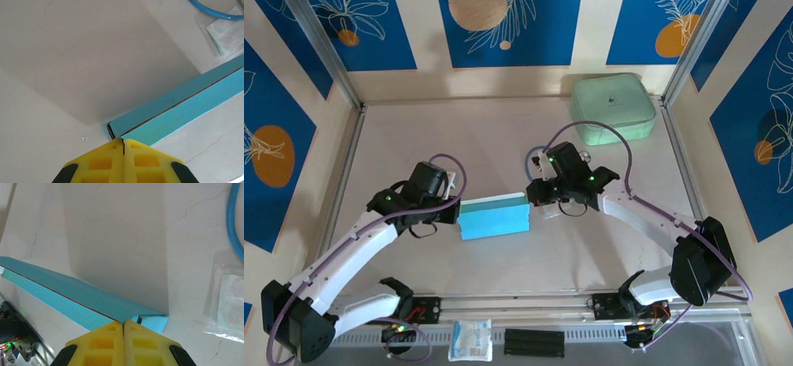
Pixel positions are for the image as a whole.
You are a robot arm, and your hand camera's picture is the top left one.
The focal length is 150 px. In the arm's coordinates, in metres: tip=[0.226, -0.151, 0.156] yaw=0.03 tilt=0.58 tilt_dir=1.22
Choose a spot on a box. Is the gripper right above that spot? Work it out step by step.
Box: at (183, 110)
Where the gripper would land: (102, 122)
Gap right in the image ≈ 0.044 m
Gap up in the image ≈ 0.022 m
Image right, in the arm's axes = (cos(yaw), sin(yaw)) = (cos(0.03), sin(0.03)) = (1.000, 0.030)
Image up, in the arm's axes = (-sin(yaw), cos(yaw)) = (-0.030, 1.000)
Move = gap right * image right + gap up * image up = 0.044 * (1.000, 0.030) + 0.022 * (-0.030, 1.000) = (0.043, 0.023) m
Target = tip + move = (0.226, -0.151) + (0.043, 0.023) = (0.269, -0.128) m
Distance to move = sqrt(0.043^2 + 0.023^2) = 0.049 m
Lined up (within 0.02 m)? 0.049 >= 0.02, so no
